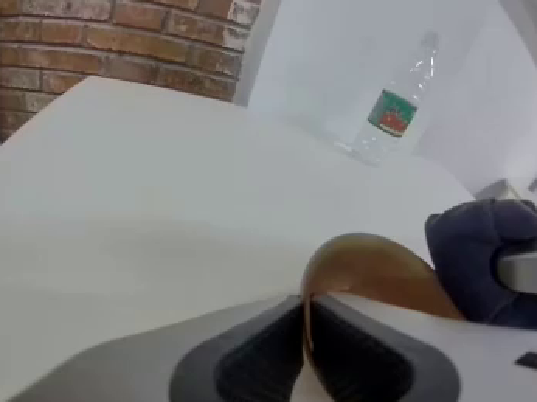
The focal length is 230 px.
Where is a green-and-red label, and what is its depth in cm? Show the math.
Location: (393, 112)
Endpoints: (376, 105), (409, 123)
Span in the image = √((409 - 376)² + (123 - 105)²) = 38 px
True span ≈ 5.6 cm
Distance from the camera = focal length · true span / span in the image = 230 · 5.6 / 38 = 33.9 cm
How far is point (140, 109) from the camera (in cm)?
25.0
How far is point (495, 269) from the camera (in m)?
0.099
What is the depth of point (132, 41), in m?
0.385
